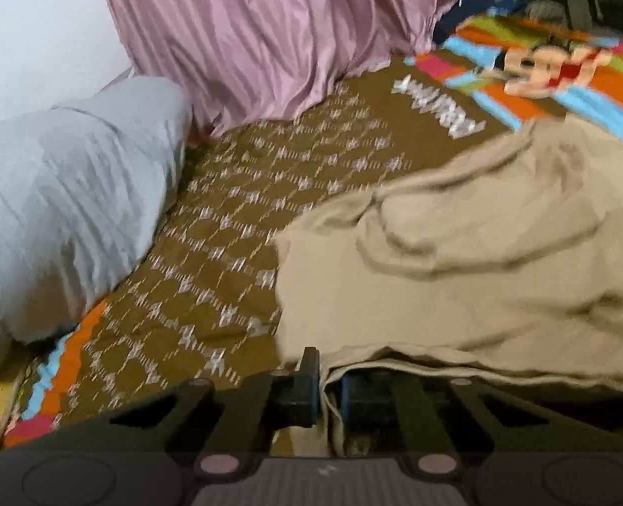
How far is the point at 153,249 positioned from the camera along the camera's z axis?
74.9 centimetres

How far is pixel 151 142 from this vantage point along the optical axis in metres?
0.83

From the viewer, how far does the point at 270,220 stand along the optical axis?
2.118ft

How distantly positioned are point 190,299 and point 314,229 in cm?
22.4

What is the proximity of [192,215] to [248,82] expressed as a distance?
0.67 m

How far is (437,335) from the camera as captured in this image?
12.73 inches

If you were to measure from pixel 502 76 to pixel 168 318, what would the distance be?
910mm

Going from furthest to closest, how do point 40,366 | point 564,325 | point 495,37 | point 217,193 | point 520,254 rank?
point 495,37, point 217,193, point 40,366, point 520,254, point 564,325

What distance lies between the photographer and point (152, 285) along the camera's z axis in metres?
0.65

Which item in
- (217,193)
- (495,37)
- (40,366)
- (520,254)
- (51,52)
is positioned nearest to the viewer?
(520,254)

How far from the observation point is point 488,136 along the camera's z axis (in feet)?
1.94

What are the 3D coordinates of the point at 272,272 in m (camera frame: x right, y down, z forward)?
(-0.055, 0.027, 0.523)

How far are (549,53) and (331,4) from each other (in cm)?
74.3

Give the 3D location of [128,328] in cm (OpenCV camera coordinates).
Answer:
(-31.1, 12.5, 56.6)

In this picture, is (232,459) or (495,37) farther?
(495,37)

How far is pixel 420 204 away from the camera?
423 millimetres

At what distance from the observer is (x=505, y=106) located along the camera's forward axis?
0.65 m

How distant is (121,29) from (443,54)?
3.805 ft

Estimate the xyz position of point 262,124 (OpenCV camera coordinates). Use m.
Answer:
(-0.143, -0.368, 1.012)

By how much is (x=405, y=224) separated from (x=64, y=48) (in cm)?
158.0

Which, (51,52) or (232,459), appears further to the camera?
(51,52)

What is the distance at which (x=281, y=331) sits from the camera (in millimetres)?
404
